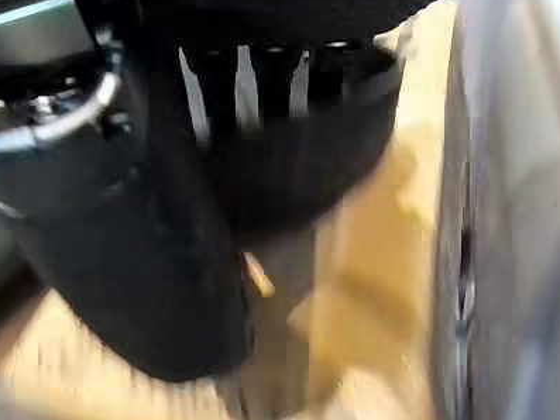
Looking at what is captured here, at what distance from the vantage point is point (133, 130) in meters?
0.053

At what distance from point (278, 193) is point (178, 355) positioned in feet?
0.182

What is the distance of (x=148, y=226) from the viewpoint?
6.0cm

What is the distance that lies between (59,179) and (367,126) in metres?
0.081

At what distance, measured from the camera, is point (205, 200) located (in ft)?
0.224

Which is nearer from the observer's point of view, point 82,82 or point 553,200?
point 82,82

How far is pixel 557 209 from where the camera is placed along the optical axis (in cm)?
14.0

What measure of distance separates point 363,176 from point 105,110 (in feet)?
0.284

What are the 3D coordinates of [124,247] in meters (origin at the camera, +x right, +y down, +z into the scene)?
(-0.023, 0.005, 0.060)

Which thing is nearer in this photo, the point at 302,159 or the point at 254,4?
the point at 254,4

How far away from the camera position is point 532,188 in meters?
0.154

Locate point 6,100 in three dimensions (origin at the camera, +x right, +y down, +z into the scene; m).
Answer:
(-0.037, -0.015, 0.054)

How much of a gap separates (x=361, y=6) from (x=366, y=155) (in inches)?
2.34

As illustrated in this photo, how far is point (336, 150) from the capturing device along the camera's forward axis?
0.378ft

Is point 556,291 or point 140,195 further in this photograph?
point 556,291

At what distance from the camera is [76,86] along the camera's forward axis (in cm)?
5.1

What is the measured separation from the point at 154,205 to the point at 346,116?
0.066 m

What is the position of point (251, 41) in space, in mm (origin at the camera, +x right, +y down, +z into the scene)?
(-5, -27, 66)

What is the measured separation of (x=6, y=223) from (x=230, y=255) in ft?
0.118

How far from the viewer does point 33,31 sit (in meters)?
0.049

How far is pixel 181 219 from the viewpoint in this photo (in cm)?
6.3
